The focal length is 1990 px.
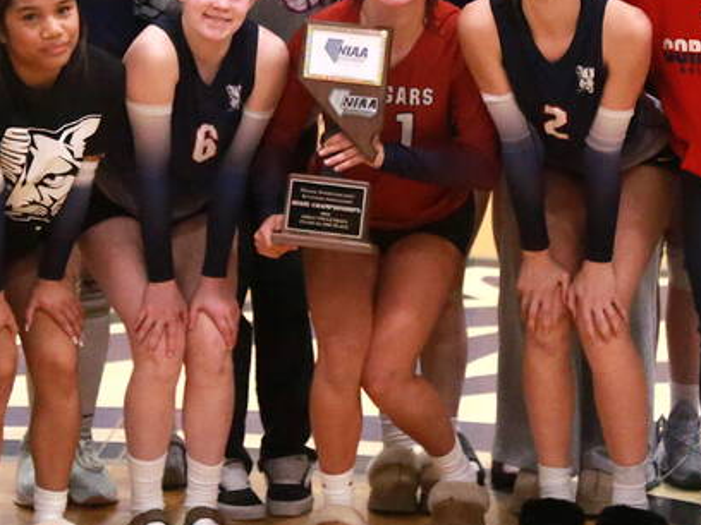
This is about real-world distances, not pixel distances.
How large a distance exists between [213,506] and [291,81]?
90 cm

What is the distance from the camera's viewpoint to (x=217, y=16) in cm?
392

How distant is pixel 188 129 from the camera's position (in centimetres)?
402

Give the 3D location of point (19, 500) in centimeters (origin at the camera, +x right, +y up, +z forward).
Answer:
(-74, -53, 447)

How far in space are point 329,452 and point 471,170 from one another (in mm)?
649

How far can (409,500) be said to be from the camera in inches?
176

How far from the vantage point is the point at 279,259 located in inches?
171

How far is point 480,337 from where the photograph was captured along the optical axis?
19.9 feet

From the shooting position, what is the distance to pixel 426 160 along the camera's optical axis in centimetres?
404

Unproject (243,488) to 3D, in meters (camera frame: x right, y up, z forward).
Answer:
(-0.24, -0.50, 4.47)

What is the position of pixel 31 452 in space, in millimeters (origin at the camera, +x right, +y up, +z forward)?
(-659, -392, 4110)

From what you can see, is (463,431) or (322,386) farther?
(463,431)

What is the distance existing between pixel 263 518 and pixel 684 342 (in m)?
1.07

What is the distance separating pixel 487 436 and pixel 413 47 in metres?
1.35

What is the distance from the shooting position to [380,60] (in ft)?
12.7

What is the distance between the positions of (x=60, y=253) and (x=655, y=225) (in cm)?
123

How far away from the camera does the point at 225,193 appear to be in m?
4.01

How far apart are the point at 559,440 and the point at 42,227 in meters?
1.15

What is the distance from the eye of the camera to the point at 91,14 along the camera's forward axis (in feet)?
14.4
